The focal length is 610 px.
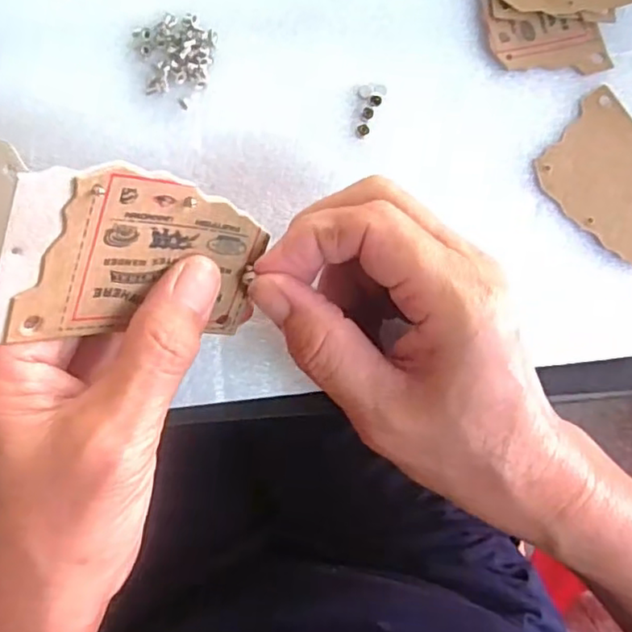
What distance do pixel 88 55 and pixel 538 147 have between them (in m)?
0.205

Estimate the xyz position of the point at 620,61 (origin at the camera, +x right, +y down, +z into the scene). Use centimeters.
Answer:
(14.5, -12.1, 28.7)

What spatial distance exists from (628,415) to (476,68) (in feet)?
3.169

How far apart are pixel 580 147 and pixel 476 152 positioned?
0.049m

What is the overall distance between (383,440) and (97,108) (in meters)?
0.180

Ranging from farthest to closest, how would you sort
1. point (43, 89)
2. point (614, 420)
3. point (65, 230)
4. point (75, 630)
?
point (614, 420) → point (43, 89) → point (75, 630) → point (65, 230)

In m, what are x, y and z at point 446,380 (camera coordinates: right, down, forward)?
(0.039, 0.019, 0.188)

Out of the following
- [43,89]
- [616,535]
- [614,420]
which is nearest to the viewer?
[616,535]

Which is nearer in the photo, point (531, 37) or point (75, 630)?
point (75, 630)

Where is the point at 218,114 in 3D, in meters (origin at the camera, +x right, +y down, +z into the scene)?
(-0.042, -0.088, 0.257)

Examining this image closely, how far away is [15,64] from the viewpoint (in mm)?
247

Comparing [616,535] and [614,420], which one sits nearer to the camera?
[616,535]

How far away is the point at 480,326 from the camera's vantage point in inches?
7.16

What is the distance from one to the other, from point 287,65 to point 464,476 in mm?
184

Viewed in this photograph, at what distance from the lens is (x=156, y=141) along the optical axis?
0.253 meters

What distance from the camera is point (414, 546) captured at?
1.320ft

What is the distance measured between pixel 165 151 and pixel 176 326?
4.05 inches

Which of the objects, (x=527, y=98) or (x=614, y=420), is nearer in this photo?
(x=527, y=98)

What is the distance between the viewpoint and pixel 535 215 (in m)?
0.274

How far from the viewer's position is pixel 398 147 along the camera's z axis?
266 mm

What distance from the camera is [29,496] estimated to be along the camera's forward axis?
0.168 meters

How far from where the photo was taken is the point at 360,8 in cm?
27.0

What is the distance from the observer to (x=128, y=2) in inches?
9.94
